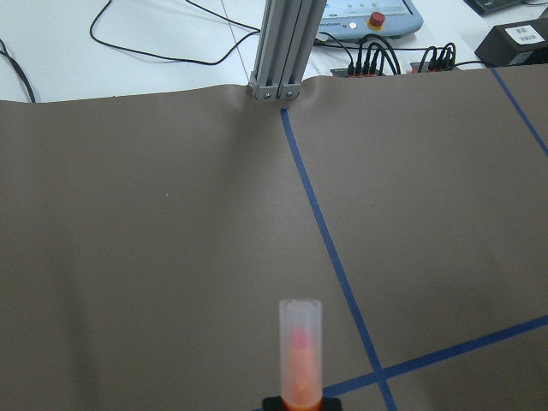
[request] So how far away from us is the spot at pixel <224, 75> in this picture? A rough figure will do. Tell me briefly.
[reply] Looking through the camera, the spot at pixel <224, 75> is about 28in away.
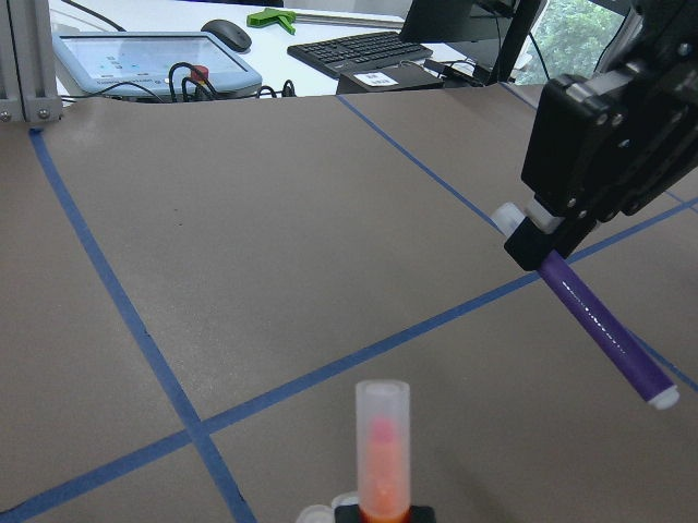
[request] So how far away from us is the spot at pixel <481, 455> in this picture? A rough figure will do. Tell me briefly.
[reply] Looking through the camera, the spot at pixel <481, 455> is about 13in away.
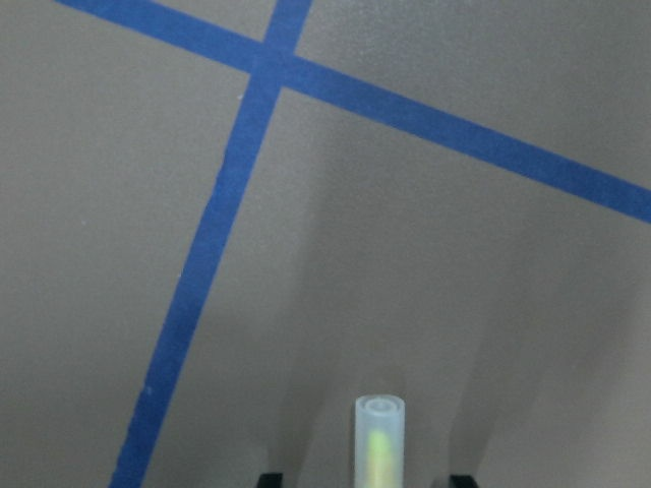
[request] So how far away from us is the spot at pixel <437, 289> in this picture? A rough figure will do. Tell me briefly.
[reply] Looking through the camera, the spot at pixel <437, 289> is about 6in away.
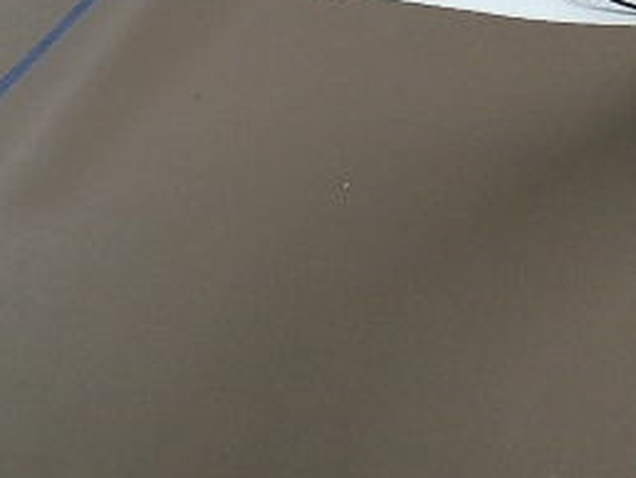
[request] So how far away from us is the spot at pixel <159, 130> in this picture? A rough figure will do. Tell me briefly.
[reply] Looking through the camera, the spot at pixel <159, 130> is about 24in away.
